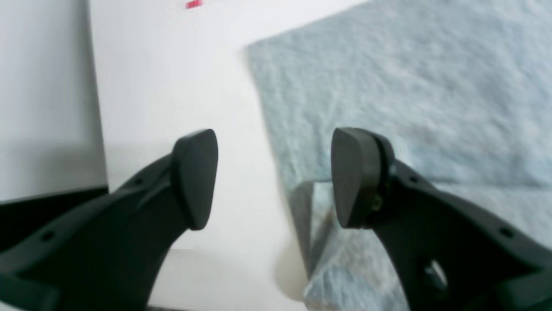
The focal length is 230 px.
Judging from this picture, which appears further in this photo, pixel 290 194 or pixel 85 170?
pixel 85 170

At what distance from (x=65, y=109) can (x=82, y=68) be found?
72 millimetres

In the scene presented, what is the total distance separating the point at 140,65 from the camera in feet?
1.026

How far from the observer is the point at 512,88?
18.9 cm

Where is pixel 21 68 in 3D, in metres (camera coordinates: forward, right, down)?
(0.322, -0.366, -0.126)

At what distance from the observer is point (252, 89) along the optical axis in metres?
0.262

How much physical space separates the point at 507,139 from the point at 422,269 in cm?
19.5

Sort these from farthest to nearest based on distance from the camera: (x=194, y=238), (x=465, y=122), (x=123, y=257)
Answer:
(x=194, y=238) > (x=465, y=122) > (x=123, y=257)

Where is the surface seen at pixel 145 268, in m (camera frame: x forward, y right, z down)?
(0.074, -0.043, 0.035)

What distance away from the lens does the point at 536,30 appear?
0.183m

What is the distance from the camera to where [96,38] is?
337 millimetres

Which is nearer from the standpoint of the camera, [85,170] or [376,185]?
[376,185]

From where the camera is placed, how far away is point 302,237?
0.812 ft

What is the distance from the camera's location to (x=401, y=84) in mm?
217

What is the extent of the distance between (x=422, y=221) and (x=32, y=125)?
0.497 metres

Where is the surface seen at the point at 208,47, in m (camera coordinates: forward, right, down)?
(0.278, -0.085, -0.132)

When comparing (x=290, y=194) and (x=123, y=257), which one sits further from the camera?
(x=290, y=194)

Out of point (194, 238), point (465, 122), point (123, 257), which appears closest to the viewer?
point (123, 257)

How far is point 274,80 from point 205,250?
21.8 cm

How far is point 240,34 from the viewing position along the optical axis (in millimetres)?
265

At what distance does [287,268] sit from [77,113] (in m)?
0.407

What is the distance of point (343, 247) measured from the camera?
0.702 ft

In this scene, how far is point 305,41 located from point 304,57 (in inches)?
0.66
